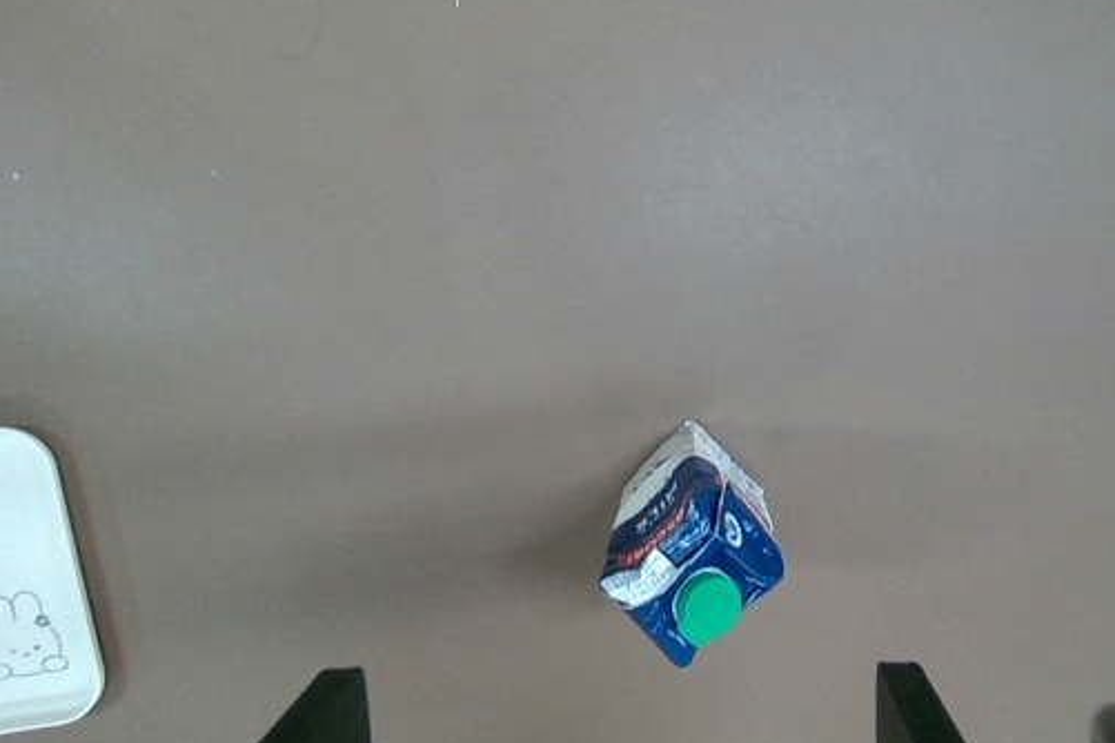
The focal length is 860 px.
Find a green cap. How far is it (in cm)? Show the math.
Position in the image: (711, 601)
Edge pixels: (682, 631), (732, 581)
Size in the image = √((732 − 682)² + (631 − 581)²) = 71 px
Physical size ≈ 3.4 cm
Distance from the camera = focal length × physical size / size in the image = 860 × 3.4 / 71 = 41.2 cm
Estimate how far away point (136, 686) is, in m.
0.63
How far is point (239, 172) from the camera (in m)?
0.59
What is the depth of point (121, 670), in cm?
62.8
